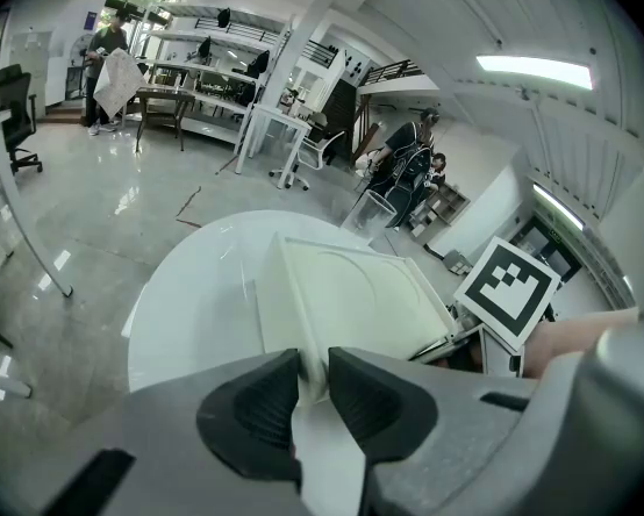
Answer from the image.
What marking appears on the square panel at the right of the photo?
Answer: It bears a black-and-white square fiducial pattern with a thick black border.
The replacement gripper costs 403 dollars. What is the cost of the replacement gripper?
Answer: The replacement gripper costs 403 dollars.
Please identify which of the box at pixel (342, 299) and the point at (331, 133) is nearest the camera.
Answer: The box at pixel (342, 299).
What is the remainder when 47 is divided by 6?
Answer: Five
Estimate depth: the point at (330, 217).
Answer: 2.1 m.
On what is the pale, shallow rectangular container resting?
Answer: It is resting on a round white tabletop.
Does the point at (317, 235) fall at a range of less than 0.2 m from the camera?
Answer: Nope.
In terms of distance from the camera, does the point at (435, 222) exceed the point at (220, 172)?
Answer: Yep.
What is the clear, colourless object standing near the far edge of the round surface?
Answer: It is a transparent cup or glass.
